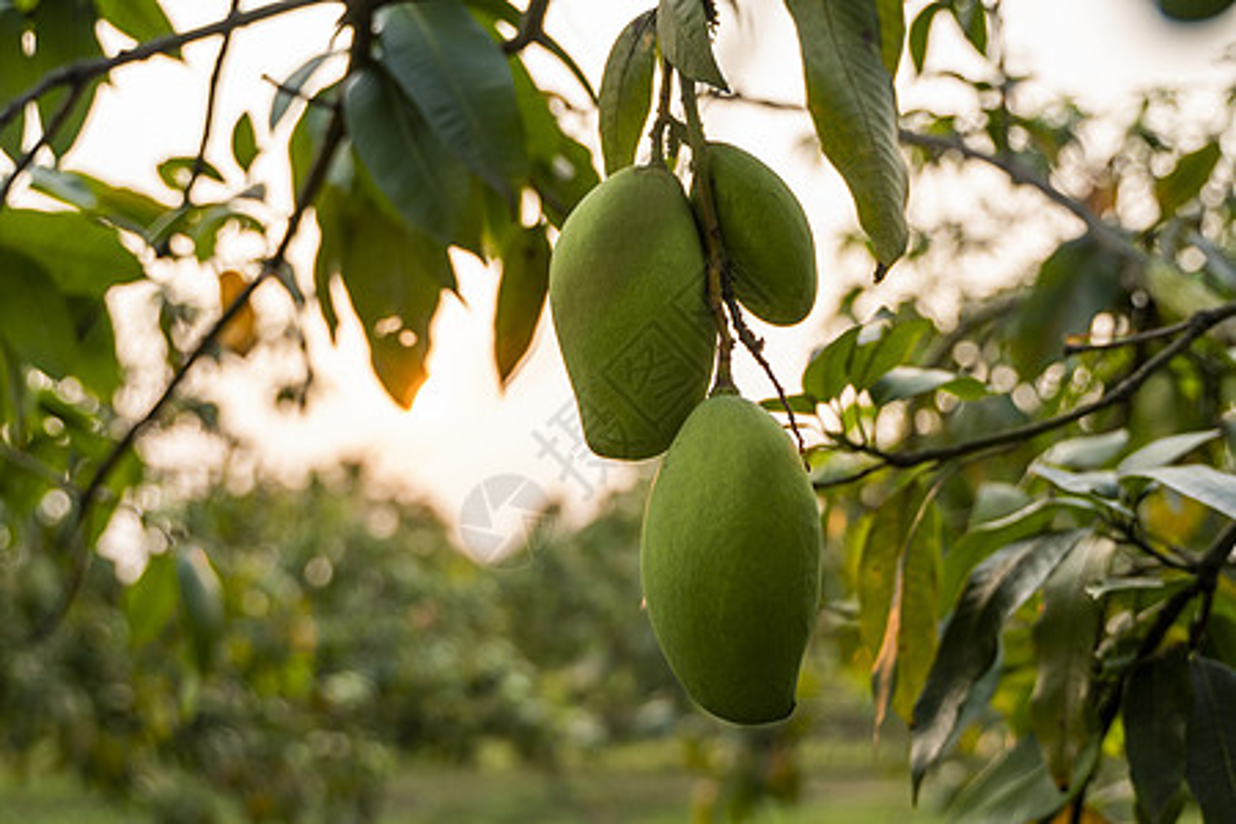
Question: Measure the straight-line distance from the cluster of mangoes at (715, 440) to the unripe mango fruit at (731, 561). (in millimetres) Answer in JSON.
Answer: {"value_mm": 44}

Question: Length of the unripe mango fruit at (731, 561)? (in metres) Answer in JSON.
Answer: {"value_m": 0.114}

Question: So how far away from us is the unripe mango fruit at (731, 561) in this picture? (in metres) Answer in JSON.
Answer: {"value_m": 0.663}

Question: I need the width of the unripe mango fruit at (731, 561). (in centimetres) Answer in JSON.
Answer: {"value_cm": 6.2}

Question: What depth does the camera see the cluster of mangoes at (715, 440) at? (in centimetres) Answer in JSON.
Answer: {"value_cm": 67.8}

